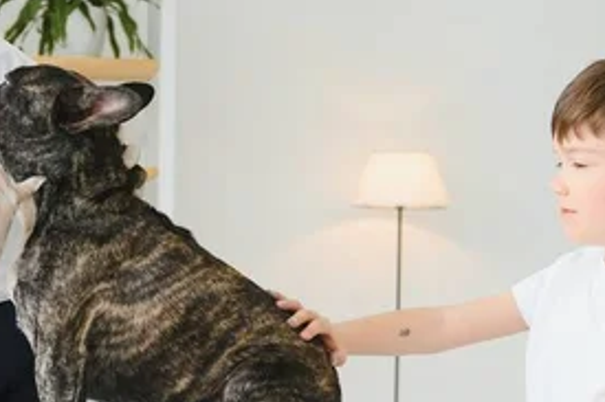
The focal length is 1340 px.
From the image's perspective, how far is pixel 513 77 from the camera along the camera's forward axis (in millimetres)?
4954

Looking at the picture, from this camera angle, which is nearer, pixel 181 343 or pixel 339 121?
pixel 181 343

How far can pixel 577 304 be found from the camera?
1.70 metres

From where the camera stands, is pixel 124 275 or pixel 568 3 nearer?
pixel 124 275

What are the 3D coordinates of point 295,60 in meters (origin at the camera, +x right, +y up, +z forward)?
(-0.03, 0.49, 4.75)

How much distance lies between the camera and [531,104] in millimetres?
4966

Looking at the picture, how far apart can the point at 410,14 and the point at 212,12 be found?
0.72 meters

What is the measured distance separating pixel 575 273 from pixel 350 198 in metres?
3.08

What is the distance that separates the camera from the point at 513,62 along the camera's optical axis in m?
4.96

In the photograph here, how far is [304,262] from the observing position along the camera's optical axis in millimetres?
4790

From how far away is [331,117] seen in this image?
15.7ft

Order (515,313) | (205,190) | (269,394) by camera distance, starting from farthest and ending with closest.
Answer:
1. (205,190)
2. (515,313)
3. (269,394)

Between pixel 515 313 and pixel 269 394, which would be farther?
pixel 515 313

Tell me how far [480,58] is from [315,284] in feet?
3.33

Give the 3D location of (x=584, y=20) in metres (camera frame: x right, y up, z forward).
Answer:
(1.02, 0.66, 5.03)

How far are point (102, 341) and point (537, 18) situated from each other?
12.5 feet

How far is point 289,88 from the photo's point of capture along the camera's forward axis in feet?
15.6

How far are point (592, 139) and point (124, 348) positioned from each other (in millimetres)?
602

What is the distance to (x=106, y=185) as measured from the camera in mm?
1461

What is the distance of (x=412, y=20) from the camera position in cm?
488

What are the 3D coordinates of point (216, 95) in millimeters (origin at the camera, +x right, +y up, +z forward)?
(-300, 368, 4680)

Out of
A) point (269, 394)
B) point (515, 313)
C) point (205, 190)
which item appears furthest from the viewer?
point (205, 190)

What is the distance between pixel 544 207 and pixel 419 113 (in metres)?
0.58
